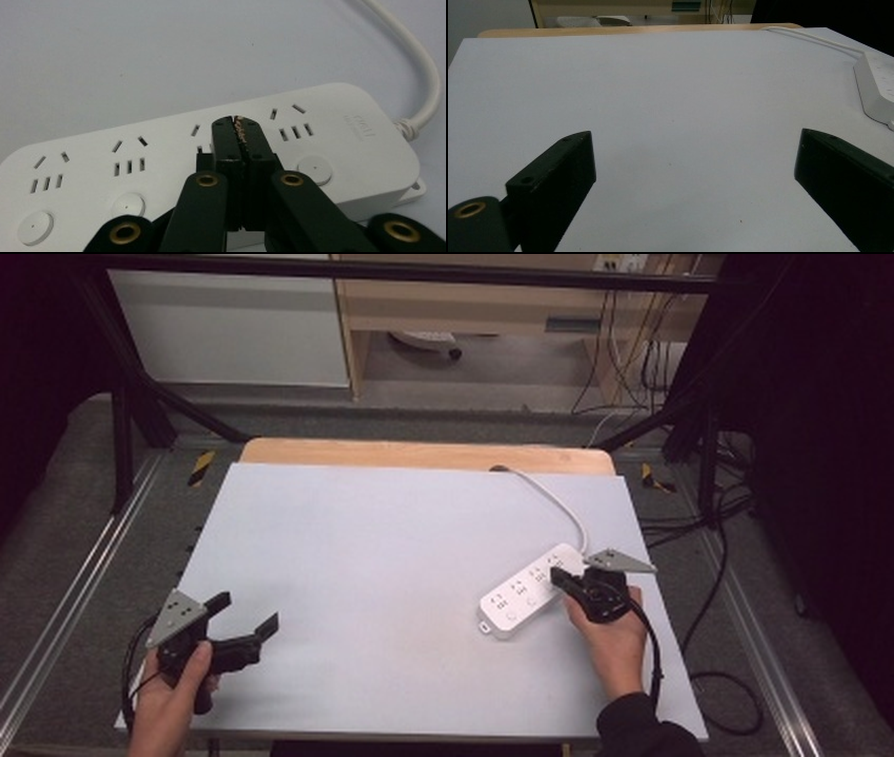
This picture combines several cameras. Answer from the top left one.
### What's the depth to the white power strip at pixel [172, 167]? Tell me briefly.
Roughly 12.4 centimeters from the viewpoint.

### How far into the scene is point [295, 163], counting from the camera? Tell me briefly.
Somewhere near 12.1 centimeters.

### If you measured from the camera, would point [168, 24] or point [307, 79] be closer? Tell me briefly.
Closer: point [307, 79]

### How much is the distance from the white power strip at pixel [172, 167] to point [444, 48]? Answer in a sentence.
It comes to 22.3 centimeters.

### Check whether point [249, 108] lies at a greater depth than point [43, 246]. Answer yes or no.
Yes

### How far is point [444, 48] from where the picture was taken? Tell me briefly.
Close to 20.9 centimeters.

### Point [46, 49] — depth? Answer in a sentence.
The depth is 26.1 centimeters.

